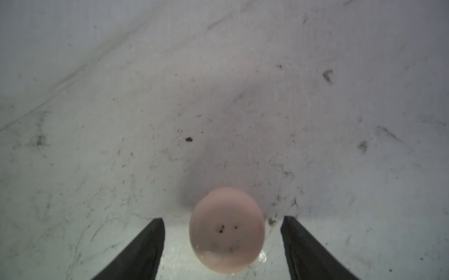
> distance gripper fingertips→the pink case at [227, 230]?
About 1.0 centimetres.
